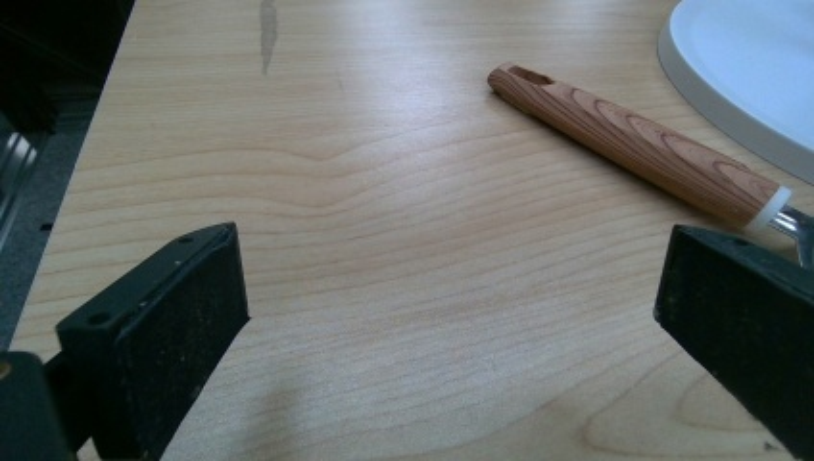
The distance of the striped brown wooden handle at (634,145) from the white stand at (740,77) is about 97 millimeters.
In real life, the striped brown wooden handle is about 119 millimeters long.
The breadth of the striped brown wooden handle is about 19 millimeters.
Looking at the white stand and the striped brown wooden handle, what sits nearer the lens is the striped brown wooden handle.
